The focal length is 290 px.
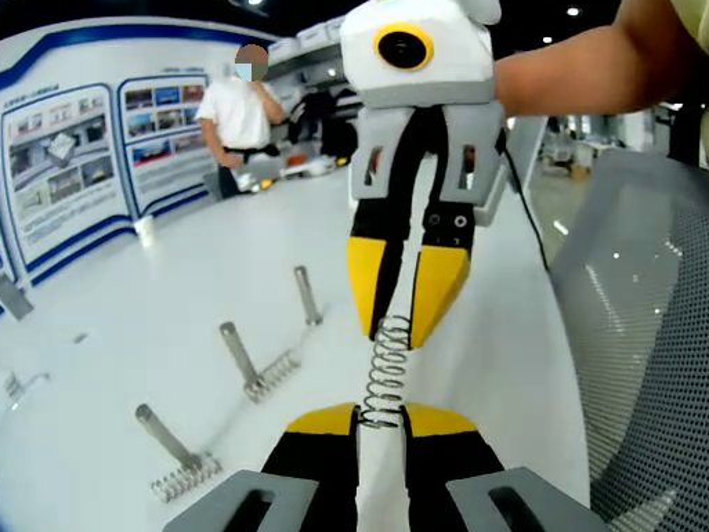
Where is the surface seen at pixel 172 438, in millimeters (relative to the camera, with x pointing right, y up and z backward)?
(-109, -100, -125)

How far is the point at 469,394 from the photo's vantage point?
169 millimetres

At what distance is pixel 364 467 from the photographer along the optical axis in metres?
0.135

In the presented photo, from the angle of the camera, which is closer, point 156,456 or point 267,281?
point 156,456

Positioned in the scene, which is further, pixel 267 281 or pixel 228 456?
pixel 267 281

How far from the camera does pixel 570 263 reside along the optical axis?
0.245 m

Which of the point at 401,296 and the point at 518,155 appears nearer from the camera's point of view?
the point at 401,296

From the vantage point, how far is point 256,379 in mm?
201

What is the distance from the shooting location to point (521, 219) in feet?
1.469

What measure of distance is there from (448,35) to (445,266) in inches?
4.01

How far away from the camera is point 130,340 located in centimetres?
28.2

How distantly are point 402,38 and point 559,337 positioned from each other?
235 millimetres

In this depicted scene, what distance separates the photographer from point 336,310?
290 mm

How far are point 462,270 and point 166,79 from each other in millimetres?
2734

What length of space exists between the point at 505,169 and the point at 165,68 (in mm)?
2750

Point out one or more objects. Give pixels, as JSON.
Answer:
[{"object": "spring", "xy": [386, 369]}]

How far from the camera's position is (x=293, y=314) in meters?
0.293

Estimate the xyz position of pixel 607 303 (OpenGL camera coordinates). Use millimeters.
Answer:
(210, -32, -175)
